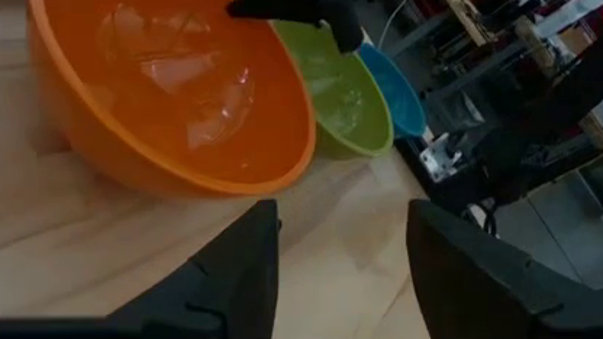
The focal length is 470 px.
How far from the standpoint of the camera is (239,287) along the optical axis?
70mm

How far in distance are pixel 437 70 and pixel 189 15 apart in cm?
330.0

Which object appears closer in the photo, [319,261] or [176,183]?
[176,183]

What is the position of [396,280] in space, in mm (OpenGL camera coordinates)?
(110, -128, -553)

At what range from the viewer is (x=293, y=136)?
0.374 meters

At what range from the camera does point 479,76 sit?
330.9 cm

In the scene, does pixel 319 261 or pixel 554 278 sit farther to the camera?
pixel 319 261

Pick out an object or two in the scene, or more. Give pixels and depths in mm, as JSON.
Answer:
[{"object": "orange bowl", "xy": [165, 84], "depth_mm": 379}]

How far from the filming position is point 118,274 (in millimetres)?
304

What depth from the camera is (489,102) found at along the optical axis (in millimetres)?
3456

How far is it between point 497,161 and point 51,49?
0.588 m

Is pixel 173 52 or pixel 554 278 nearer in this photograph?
pixel 554 278

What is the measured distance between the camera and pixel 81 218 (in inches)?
11.96

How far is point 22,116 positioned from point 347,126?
0.338 m

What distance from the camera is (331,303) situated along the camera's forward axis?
0.445 metres

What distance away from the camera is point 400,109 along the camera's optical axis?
27.54 inches

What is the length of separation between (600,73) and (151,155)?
516mm

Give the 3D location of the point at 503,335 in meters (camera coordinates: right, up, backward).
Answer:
(0.028, -0.023, -0.066)
